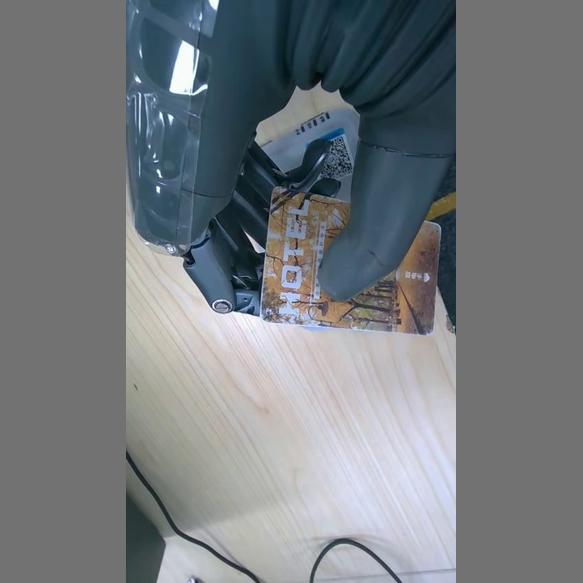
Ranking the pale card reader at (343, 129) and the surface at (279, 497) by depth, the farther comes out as the surface at (279, 497).
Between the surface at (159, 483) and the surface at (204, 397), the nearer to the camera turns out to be the surface at (204, 397).
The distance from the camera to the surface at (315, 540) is 33.4cm.
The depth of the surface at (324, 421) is 27.7cm.
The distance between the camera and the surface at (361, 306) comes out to 12.5cm.
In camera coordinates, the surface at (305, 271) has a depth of 12.2cm.
